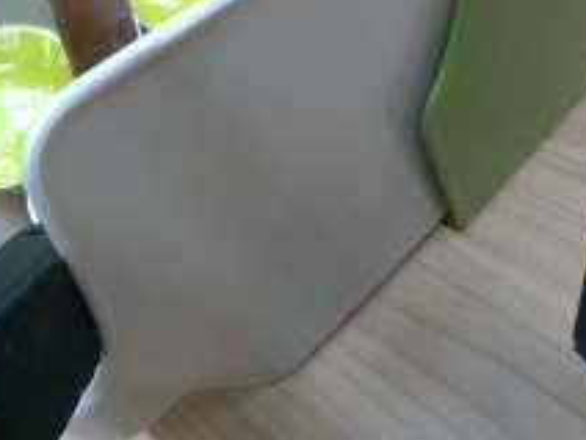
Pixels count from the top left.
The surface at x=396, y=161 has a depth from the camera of 0.138m.
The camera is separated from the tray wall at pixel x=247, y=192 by 0.089m.
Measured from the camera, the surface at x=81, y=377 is 0.076m away.
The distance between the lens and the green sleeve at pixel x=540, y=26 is 0.149m.
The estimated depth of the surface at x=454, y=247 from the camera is 0.185m.
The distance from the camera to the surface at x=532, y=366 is 0.159m.
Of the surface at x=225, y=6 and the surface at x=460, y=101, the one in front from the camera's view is the surface at x=225, y=6.
